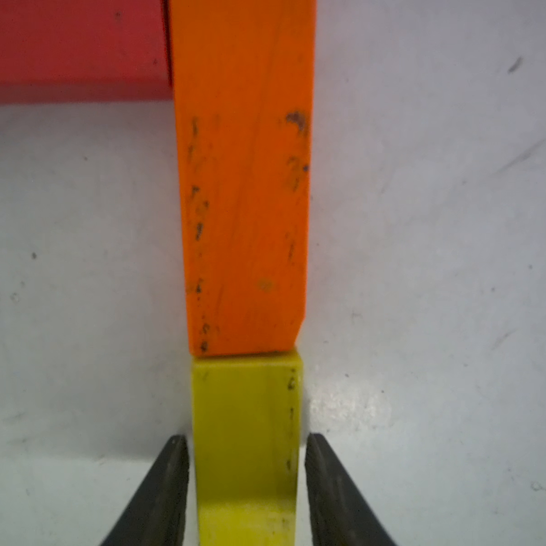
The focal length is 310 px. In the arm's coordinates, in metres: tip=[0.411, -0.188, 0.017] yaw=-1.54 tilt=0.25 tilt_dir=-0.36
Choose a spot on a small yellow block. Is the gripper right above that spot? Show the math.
Small yellow block: at (243, 415)
Going straight down, the gripper lands at: (240, 448)
Error right in the image ≈ 0.000 m
Error up in the image ≈ 0.022 m
Image right, in the arm's axes = (cos(yaw), sin(yaw)) = (cos(-1.54), sin(-1.54)) = (0.031, -1.000)
Image up, in the arm's axes = (-sin(yaw), cos(yaw)) = (1.000, 0.031)
Move = error right × image right + error up × image up = 0.000 × (0.031, -1.000) + 0.022 × (1.000, 0.031) = (0.022, 0.001) m
Target = tip + move = (0.411, -0.188) + (0.022, 0.001) = (0.433, -0.187) m
Distance to move = √(0.022² + 0.001²) = 0.022 m
Lined up (within 0.02 m)? 0.022 ≥ 0.02, so no
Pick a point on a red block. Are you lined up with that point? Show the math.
Red block: at (0, 46)
Going straight down, the gripper lands at: (240, 448)
Error right in the image ≈ -0.043 m
Error up in the image ≈ 0.094 m
Image right, in the arm's axes = (cos(yaw), sin(yaw)) = (cos(-1.54), sin(-1.54)) = (0.031, -1.000)
Image up, in the arm's axes = (-sin(yaw), cos(yaw)) = (1.000, 0.031)
Move = error right × image right + error up × image up = -0.043 × (0.031, -1.000) + 0.094 × (1.000, 0.031) = (0.093, 0.046) m
Target = tip + move = (0.411, -0.188) + (0.093, 0.046) = (0.504, -0.142) m
Distance to move = √(0.093² + 0.046²) = 0.104 m
Lined up (within 0.02 m)? 0.104 ≥ 0.02, so no
